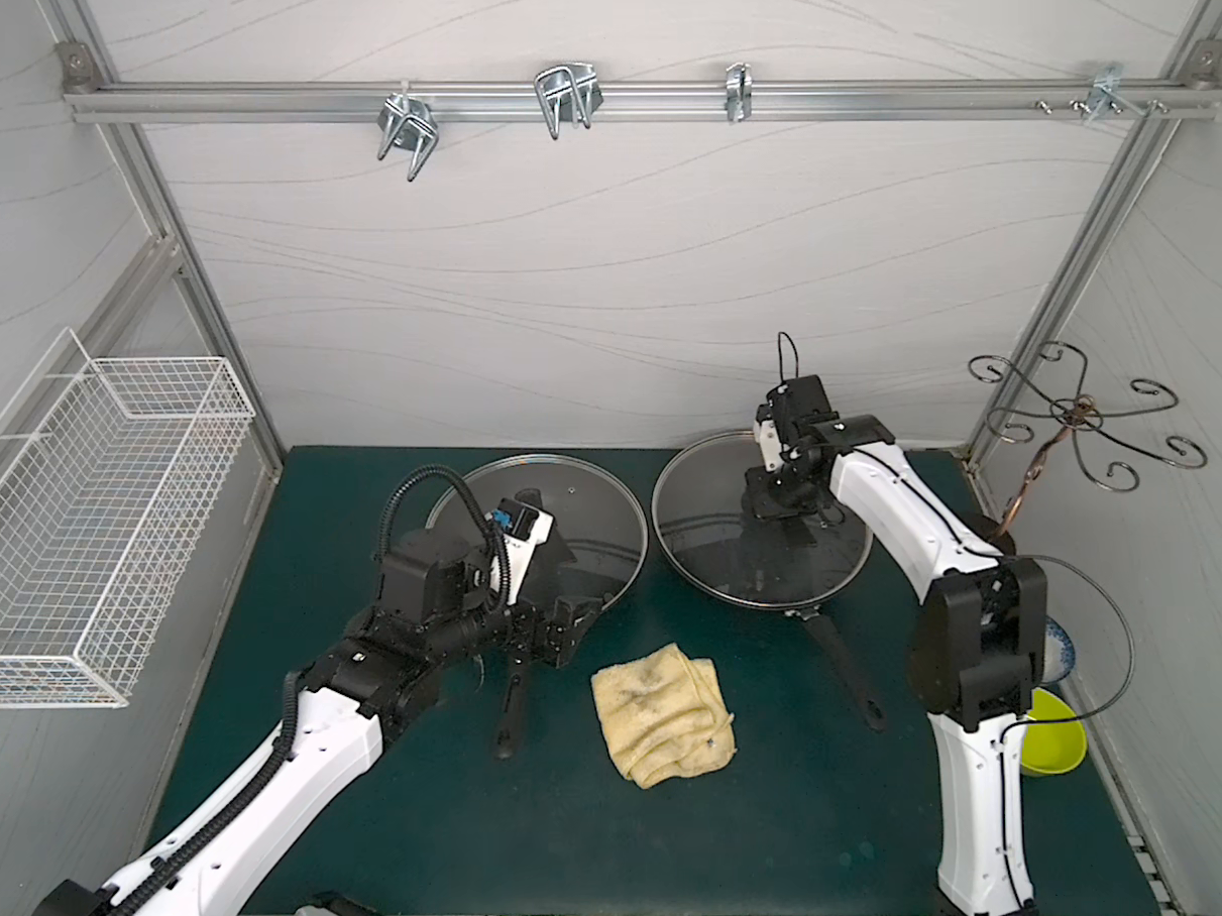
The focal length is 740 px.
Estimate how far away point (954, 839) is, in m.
0.661
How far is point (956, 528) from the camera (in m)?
0.630
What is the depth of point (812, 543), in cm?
90.3
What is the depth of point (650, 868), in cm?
82.4
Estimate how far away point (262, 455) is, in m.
1.230
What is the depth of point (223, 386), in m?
0.767
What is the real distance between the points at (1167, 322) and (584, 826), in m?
0.901
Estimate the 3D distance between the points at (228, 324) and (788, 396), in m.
0.797
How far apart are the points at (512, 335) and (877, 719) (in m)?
0.723
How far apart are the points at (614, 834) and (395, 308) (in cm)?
76.1
